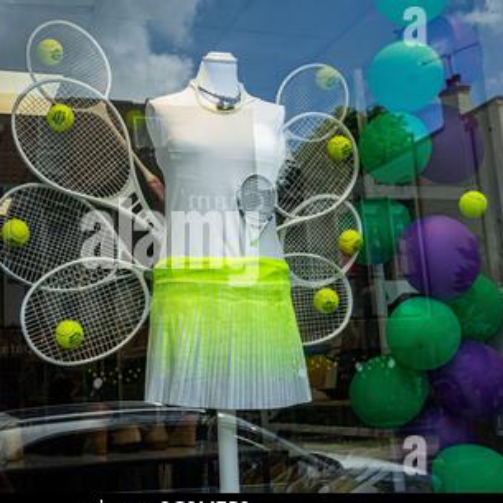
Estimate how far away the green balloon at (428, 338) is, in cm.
200.4
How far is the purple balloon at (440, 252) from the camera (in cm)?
205.9
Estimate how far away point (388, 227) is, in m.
2.211
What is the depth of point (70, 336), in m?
1.894
